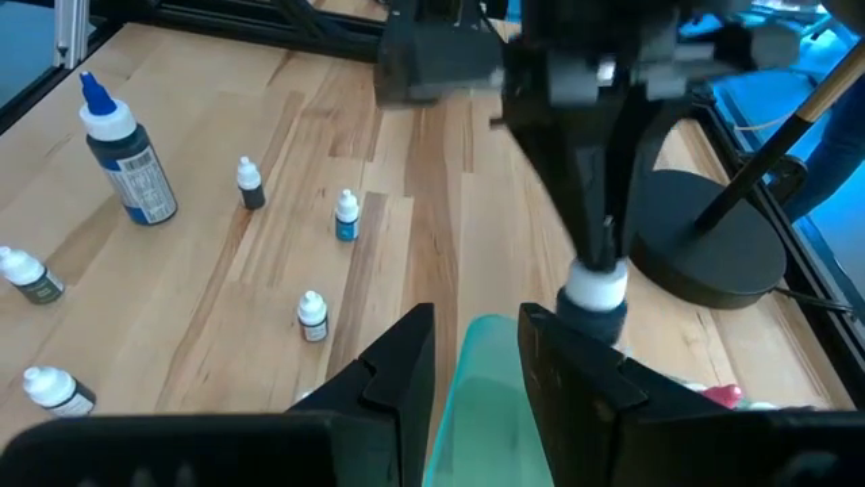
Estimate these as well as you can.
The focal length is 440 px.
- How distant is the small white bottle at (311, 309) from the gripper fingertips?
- ~197 mm
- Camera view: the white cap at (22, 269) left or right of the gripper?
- left
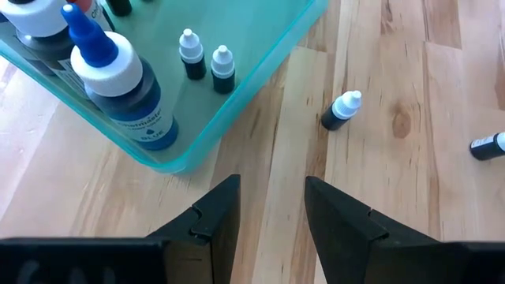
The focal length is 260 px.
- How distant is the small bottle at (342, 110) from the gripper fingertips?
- ~109 mm
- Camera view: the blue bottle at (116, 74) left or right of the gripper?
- left
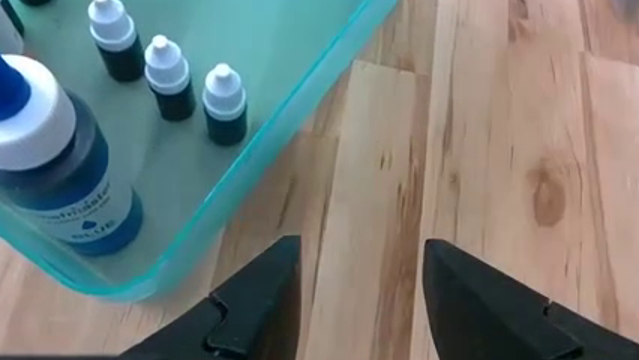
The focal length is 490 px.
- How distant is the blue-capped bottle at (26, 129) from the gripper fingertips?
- ~94 mm
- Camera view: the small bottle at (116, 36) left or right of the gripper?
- left
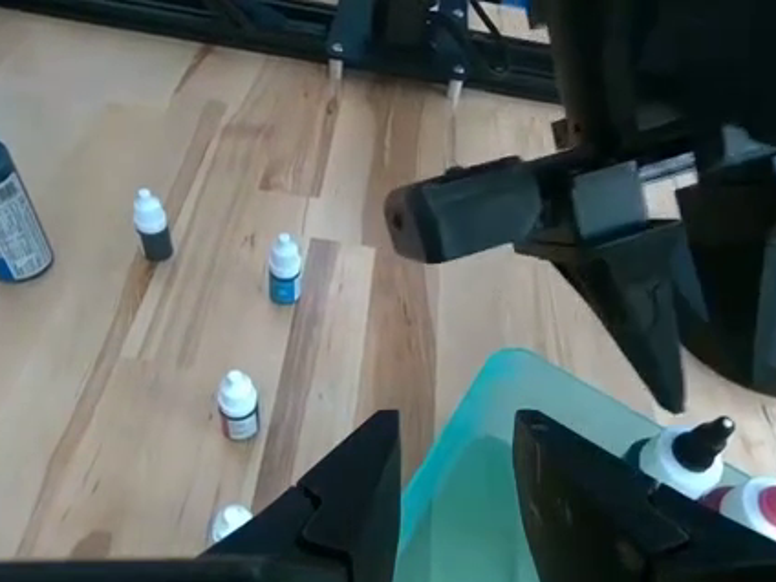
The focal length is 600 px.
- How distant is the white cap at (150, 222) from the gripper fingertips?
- ~298 mm
